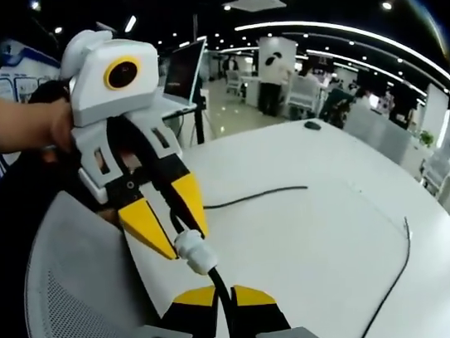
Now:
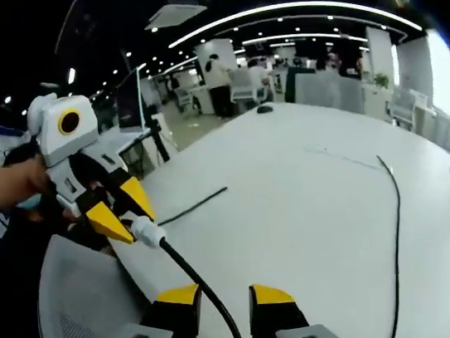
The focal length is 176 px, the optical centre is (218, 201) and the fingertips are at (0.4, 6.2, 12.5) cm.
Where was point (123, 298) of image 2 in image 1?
[116, 271]
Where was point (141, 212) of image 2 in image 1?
[192, 223]
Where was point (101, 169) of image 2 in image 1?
[149, 148]
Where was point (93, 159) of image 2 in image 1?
[140, 131]
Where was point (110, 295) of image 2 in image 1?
[105, 266]
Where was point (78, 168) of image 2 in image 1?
[116, 136]
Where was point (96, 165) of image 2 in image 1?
[143, 141]
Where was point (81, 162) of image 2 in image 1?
[122, 130]
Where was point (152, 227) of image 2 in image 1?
[204, 251]
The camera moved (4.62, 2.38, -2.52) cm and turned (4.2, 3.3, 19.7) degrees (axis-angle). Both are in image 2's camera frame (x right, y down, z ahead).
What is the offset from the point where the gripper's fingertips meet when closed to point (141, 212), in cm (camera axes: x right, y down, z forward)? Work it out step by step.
In image 1: (192, 223)
Lens distortion: too large to triangulate
Depth by eye: about 15.2 cm
Right of the camera: about -7.2 cm
Down from the camera: about 1.0 cm
From the fingertips = (right, down, depth) - fingertips = (-7.2, 1.0, 15.2) - (0.4, 6.2, 12.5) = (-7.6, -5.2, 2.7) cm
Would closing now pinch that exact spot? no
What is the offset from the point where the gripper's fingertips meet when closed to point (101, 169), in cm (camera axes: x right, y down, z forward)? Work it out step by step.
In image 1: (149, 148)
Lens distortion: too large to triangulate
Depth by eye: about 15.4 cm
Right of the camera: about -12.4 cm
Down from the camera: about -3.4 cm
From the fingertips = (right, down, depth) - fingertips = (-12.4, -3.4, 15.4) - (0.4, 6.2, 12.5) = (-12.8, -9.6, 2.9) cm
Would closing now pinch that exact spot? no
